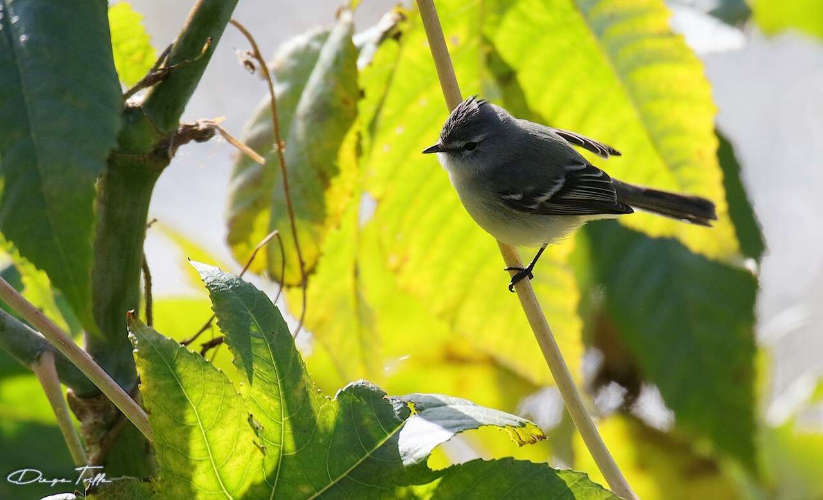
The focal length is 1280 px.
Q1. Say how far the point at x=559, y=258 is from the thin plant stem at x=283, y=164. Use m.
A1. 0.125 m.

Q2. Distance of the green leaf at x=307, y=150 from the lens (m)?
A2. 0.487 m.

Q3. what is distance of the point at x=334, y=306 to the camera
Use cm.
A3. 53.2 cm.

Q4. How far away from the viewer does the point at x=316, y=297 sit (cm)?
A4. 53.3 cm.

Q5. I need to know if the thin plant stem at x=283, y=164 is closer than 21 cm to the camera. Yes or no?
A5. No.

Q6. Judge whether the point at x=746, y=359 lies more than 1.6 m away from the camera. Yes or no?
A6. No.

